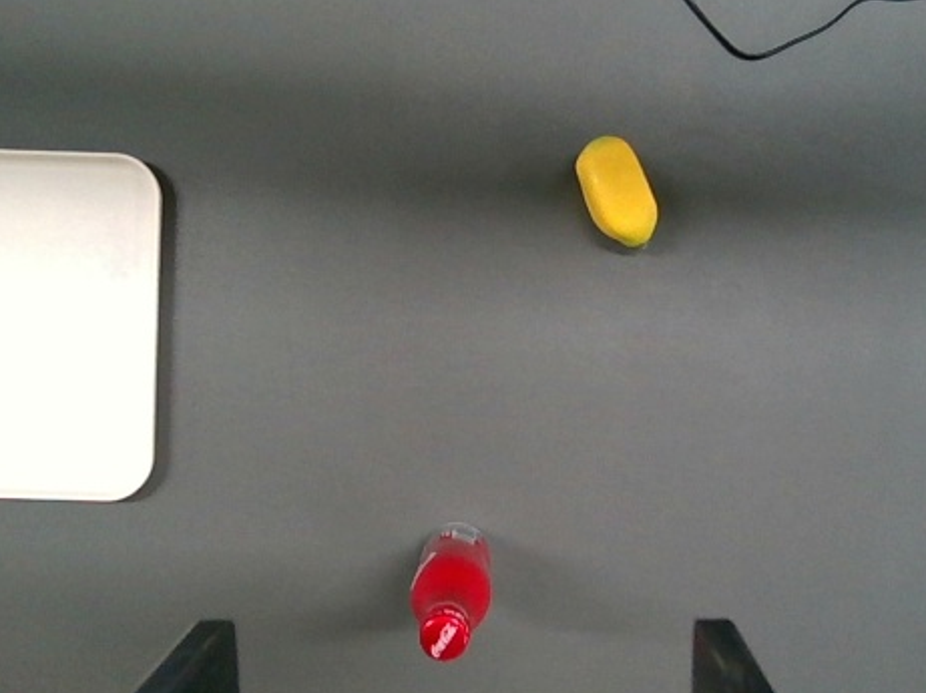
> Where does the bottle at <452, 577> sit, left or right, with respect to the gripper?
Left.
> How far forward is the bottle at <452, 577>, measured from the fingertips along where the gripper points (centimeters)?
31.7cm.
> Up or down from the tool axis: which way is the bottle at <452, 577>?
Down.
